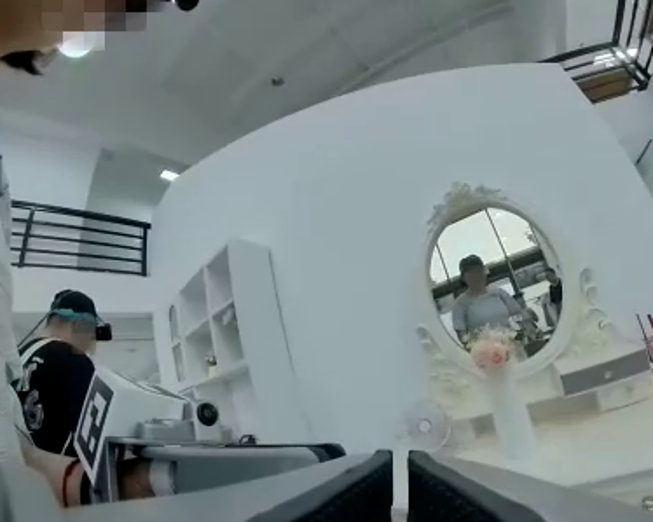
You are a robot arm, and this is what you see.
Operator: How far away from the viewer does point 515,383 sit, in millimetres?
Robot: 468 millimetres
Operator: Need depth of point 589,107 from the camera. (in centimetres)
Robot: 66.2 centimetres
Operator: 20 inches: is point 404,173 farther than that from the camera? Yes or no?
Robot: yes
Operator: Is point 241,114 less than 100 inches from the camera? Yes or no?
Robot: no
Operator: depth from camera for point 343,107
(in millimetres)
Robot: 1469 millimetres
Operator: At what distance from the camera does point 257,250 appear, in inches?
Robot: 60.0 inches
